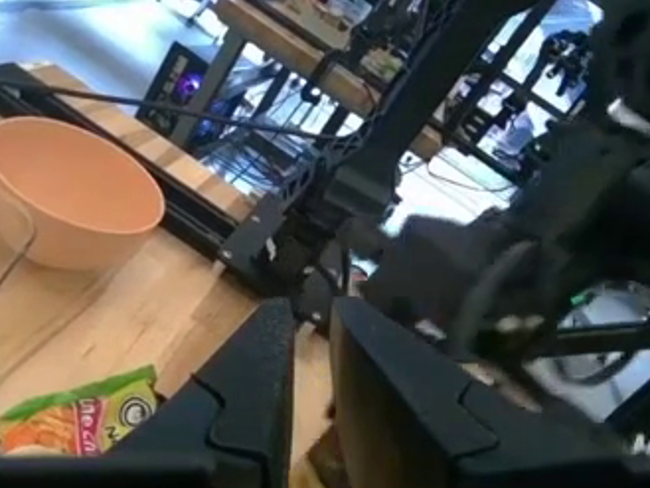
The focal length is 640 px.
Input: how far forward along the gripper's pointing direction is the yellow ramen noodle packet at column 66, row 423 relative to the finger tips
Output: Around 7.9 in to go.
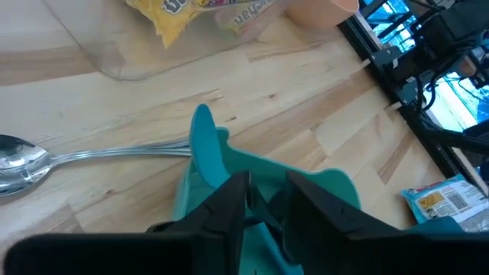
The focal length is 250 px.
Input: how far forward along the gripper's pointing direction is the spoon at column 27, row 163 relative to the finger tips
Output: Around 1.3 in to go.
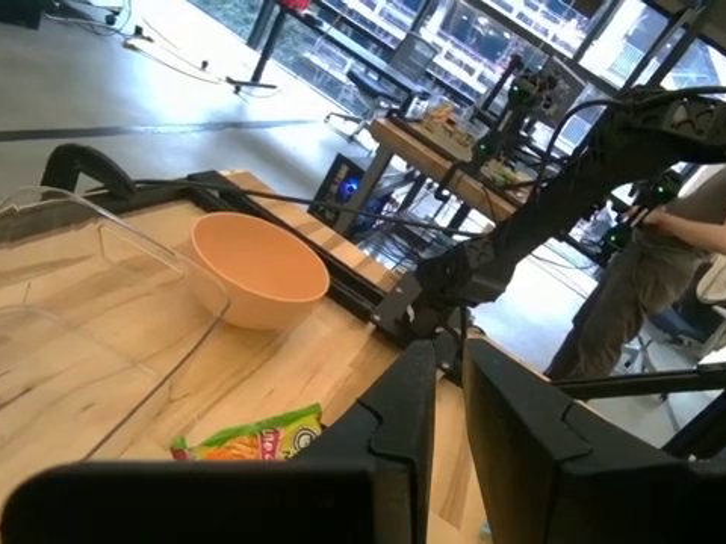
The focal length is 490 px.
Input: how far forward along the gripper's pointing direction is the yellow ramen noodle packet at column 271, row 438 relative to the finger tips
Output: Around 8.1 in to go.
